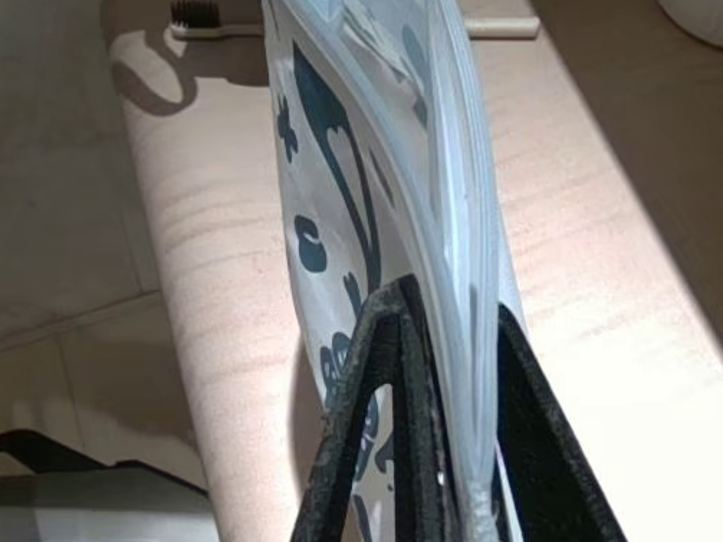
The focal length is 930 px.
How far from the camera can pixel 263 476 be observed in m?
0.35

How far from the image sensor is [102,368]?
1.21 meters

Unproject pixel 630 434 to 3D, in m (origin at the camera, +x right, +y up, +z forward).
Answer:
(0.105, -0.064, 0.362)

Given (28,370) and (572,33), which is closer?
(572,33)

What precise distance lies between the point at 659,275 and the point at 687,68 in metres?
0.12

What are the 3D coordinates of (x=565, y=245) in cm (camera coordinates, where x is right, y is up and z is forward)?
(8.9, 1.1, 41.1)

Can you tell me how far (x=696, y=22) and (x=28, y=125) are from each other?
1.20 meters

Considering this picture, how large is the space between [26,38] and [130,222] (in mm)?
434

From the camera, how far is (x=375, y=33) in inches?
5.57

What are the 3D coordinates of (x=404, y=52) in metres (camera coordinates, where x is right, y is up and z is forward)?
(0.006, 0.031, 0.134)

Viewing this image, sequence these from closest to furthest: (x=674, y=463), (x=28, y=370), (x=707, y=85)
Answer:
1. (x=674, y=463)
2. (x=707, y=85)
3. (x=28, y=370)

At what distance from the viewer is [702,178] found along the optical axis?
17.01 inches

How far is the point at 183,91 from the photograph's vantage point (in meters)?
0.46

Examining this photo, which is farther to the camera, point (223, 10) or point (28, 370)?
point (28, 370)

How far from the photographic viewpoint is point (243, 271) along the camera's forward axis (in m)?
0.40

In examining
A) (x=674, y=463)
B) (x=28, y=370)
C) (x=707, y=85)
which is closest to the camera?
(x=674, y=463)

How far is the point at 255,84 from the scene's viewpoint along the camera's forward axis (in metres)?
0.46

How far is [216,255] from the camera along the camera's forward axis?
41.0cm

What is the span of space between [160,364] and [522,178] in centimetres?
86.9

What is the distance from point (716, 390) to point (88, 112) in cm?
125.9

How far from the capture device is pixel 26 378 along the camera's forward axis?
120.5 cm

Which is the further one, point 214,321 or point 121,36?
point 121,36

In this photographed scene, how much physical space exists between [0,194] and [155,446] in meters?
0.49
